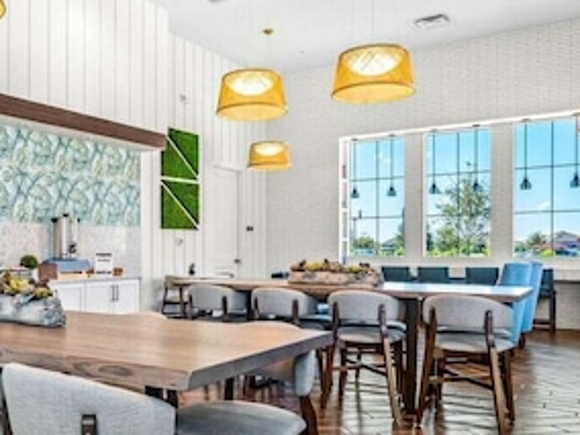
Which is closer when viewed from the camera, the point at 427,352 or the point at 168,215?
the point at 427,352

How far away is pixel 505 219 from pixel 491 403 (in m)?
5.61

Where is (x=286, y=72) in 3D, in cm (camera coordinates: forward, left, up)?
(1206, 13, 251)

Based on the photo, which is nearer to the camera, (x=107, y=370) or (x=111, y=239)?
(x=107, y=370)

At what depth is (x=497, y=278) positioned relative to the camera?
9.61m

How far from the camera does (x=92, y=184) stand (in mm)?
7817

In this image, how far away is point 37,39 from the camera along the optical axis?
659 centimetres

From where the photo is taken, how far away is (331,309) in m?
4.98

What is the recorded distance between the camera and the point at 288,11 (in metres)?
9.04

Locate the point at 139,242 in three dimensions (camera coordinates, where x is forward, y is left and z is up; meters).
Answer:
(8.62, 2.01, -0.33)

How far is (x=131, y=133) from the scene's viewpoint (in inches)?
305

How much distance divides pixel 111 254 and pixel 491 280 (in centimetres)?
528

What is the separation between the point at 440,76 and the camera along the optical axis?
11.1m

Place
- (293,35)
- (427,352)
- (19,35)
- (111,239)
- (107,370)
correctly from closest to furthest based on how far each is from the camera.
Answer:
(107,370), (427,352), (19,35), (111,239), (293,35)

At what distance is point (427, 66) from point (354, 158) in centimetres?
181

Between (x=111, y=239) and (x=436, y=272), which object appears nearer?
(x=111, y=239)

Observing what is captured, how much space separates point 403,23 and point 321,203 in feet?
10.6

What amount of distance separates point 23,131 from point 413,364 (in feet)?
15.1

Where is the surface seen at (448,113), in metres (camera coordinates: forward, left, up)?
(11.06, -2.34, 1.57)

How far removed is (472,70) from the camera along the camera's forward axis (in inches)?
431

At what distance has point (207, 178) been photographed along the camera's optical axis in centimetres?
1044

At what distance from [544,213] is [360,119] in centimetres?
315

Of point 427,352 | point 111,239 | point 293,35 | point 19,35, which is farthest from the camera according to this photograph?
point 293,35
